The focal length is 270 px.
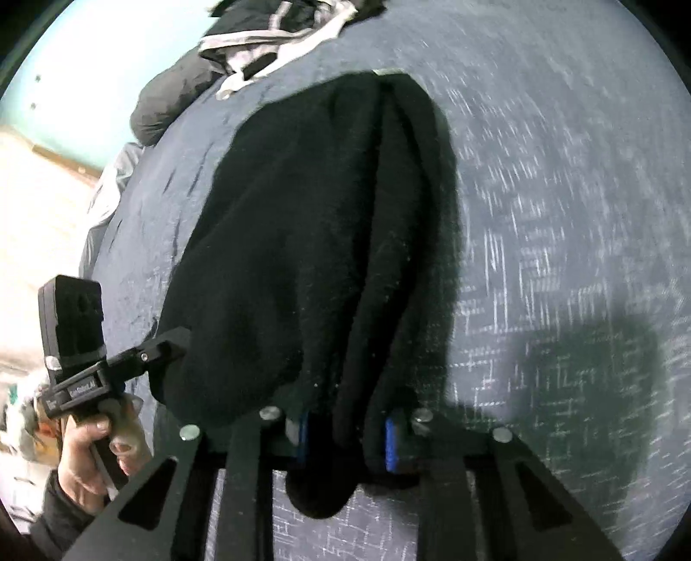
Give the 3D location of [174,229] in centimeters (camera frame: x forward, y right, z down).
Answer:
(31.9, -25.2, -10.4)

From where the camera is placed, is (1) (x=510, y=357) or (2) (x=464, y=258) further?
(2) (x=464, y=258)

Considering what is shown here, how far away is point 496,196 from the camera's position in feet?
0.392

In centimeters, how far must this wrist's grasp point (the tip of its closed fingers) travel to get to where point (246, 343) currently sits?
5.8

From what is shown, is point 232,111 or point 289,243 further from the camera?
point 232,111

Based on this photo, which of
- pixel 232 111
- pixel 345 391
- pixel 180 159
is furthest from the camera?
pixel 180 159

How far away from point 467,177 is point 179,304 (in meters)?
0.214

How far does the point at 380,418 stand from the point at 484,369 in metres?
0.052

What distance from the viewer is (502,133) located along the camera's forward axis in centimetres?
12.5

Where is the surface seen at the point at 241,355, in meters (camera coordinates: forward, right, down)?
(0.133, -0.058, 0.029)

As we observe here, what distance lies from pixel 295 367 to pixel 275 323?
2.6cm

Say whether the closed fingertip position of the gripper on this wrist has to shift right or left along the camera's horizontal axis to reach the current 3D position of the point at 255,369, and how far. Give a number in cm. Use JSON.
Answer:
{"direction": "left", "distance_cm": 4.9}

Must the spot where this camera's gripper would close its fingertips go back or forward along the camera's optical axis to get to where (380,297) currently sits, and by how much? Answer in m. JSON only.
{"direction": "back", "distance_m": 0.029}

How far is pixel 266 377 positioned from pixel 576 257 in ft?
0.526

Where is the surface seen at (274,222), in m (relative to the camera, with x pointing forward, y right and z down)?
(0.157, -0.046, -0.048)

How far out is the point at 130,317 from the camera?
36.4cm

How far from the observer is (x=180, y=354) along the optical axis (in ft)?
0.492

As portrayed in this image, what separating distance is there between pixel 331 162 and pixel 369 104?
0.167ft

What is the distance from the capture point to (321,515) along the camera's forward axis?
8.2cm

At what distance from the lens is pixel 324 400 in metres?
0.092

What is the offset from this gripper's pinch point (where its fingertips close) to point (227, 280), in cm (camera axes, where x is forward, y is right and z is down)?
(2.7, -7.8, -4.9)

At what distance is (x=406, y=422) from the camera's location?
0.075 metres

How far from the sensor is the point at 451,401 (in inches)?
4.09

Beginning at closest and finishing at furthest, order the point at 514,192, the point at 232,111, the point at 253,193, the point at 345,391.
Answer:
1. the point at 345,391
2. the point at 514,192
3. the point at 253,193
4. the point at 232,111

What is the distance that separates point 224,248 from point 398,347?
0.457 feet

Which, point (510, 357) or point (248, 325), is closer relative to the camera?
point (510, 357)

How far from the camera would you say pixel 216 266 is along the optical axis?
0.551 feet
